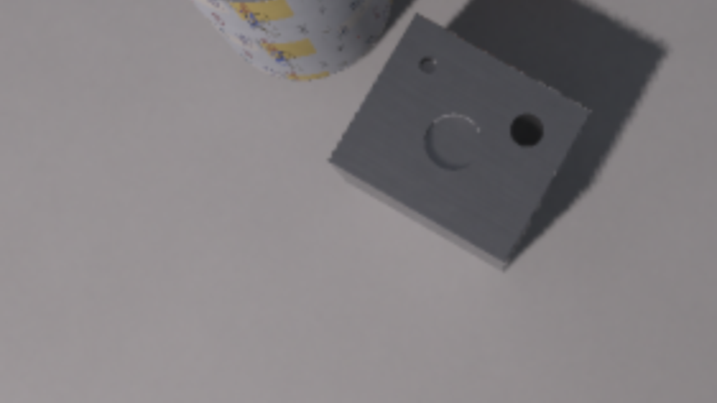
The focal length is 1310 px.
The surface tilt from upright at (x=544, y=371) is 90 deg.
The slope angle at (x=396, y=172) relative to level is 0 deg.
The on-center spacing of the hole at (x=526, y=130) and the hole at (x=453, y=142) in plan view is 1 inch.
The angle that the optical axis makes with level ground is 82 deg.
